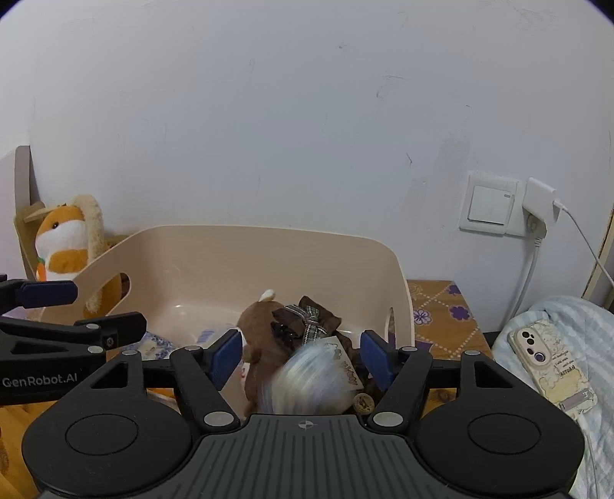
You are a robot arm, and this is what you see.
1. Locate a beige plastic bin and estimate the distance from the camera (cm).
x=215, y=253, 31.6 centimetres
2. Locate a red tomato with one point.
I don't see a red tomato.
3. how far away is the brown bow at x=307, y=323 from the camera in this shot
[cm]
21.8 centimetres
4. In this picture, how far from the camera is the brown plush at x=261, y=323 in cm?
23.9 centimetres
